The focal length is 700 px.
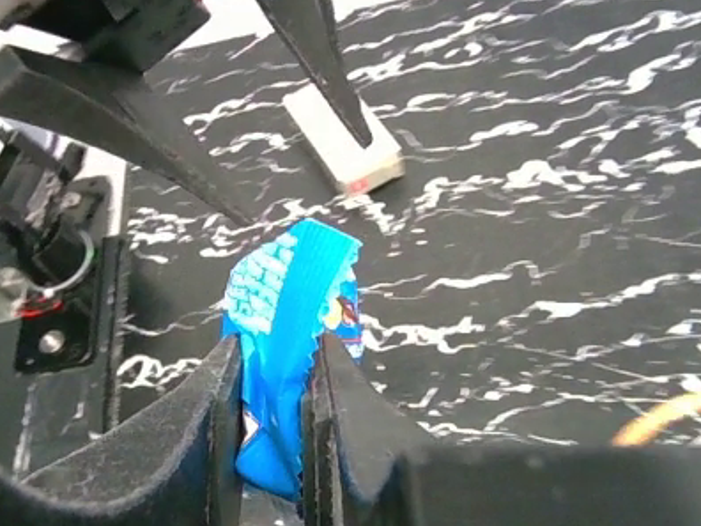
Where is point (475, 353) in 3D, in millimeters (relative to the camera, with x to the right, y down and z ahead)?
(90, 65, 507)

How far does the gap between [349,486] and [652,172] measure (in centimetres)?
56.1

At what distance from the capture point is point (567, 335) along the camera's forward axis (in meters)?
0.50

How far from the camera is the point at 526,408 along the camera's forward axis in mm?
480

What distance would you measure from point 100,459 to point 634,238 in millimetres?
522

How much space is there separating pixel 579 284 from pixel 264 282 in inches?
16.90

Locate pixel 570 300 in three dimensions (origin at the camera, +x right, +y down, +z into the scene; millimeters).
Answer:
(161, 27, 517)

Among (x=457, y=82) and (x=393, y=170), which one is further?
(x=457, y=82)

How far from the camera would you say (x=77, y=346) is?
562 mm

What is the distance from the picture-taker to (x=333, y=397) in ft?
0.34

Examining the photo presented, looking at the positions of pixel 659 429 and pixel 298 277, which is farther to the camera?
pixel 659 429

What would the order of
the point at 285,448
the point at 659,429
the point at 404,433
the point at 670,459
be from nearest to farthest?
the point at 670,459
the point at 404,433
the point at 285,448
the point at 659,429

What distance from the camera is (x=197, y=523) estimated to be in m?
0.08

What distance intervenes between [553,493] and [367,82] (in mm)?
662

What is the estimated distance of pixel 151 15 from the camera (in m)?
0.24

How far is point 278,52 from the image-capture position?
28.15 inches

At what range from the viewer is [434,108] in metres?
0.64

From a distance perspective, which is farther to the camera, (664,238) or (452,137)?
(452,137)

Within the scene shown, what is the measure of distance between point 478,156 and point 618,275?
155 millimetres

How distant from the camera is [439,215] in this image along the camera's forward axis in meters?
0.58

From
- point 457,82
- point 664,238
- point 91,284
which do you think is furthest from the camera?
point 457,82

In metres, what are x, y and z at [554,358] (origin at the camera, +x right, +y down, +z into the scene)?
(0.143, 0.067, 0.496)

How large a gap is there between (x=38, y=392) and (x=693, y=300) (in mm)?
503
